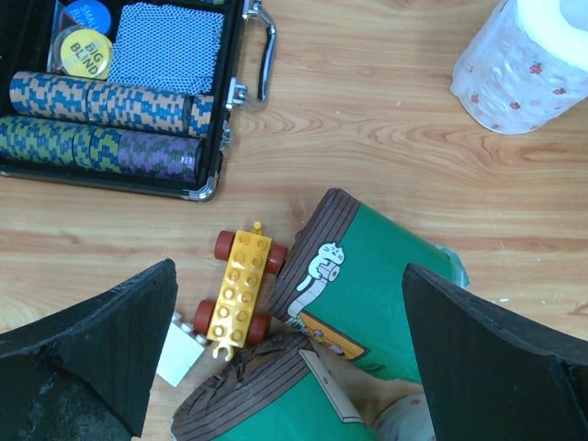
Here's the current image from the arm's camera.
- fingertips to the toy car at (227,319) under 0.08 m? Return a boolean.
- false
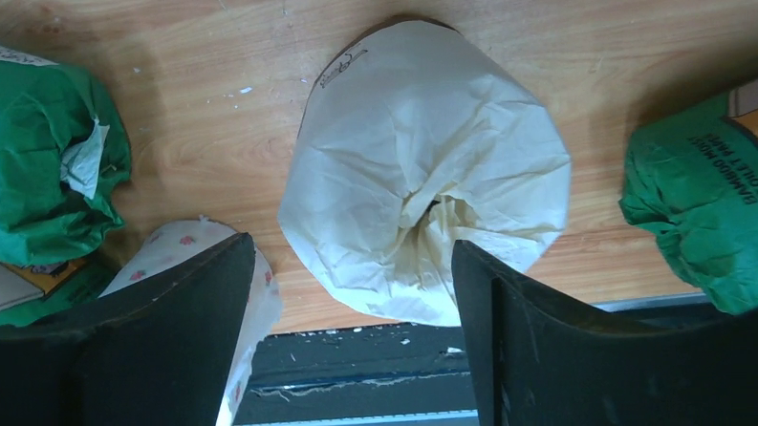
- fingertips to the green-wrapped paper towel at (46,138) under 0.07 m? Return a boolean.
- false
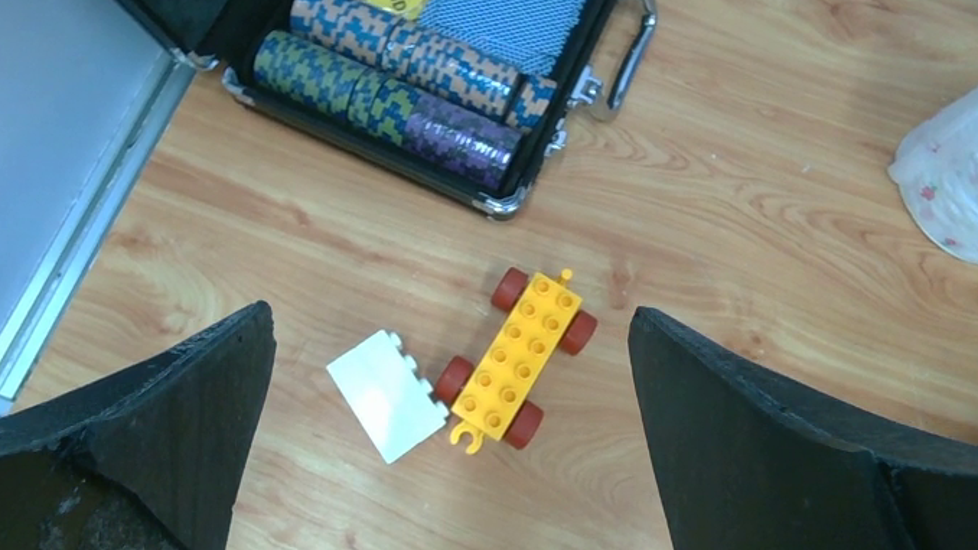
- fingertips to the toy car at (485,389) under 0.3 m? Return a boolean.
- true
